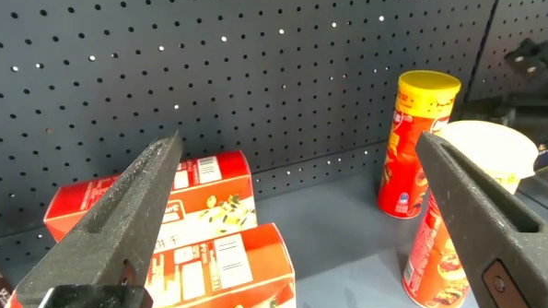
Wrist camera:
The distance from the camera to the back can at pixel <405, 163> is 16.3 inches.
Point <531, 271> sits 2.6 inches from the camera.
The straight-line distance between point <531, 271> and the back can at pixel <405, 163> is 14.6 inches.
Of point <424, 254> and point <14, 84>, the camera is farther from point <14, 84>.
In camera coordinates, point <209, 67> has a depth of 16.9 inches.
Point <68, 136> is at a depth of 16.0 inches.
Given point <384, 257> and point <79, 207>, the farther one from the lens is point <384, 257>.
